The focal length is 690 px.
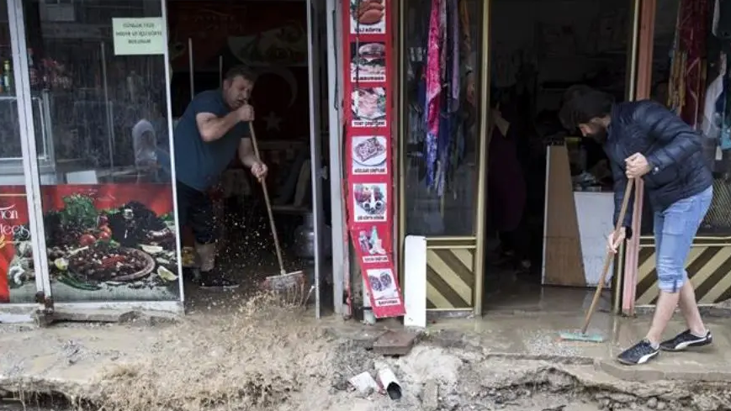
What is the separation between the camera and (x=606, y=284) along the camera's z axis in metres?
5.84

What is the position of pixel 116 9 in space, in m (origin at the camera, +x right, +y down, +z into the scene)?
(-1.75, -1.37, 4.90)

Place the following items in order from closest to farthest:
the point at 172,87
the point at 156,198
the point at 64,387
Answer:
the point at 64,387
the point at 156,198
the point at 172,87

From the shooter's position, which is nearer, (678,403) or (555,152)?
(678,403)

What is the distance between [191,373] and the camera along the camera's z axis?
4.25 meters

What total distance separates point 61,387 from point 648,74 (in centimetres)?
444

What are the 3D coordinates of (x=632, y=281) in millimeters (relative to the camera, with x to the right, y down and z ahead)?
(1994, 567, 5119)

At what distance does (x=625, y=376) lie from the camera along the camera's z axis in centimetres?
421

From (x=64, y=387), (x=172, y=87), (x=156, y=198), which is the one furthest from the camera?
(x=172, y=87)

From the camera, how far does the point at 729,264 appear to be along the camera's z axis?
531 centimetres

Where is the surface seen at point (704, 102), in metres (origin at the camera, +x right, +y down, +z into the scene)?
(2.51, -0.76, 5.10)

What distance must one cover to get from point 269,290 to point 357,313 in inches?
33.0

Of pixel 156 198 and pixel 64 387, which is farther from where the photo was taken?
pixel 156 198

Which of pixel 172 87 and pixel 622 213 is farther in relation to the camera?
pixel 172 87

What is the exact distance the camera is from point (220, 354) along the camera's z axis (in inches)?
178

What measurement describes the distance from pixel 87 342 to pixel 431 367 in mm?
2395

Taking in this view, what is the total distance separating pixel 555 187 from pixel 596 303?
3.56 ft

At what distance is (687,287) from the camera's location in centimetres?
445

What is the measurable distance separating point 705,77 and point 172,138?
3950mm

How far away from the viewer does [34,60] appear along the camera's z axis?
495 cm

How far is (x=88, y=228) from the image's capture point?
5174 millimetres

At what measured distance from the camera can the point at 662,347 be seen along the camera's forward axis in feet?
14.8

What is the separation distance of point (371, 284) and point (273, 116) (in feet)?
14.2
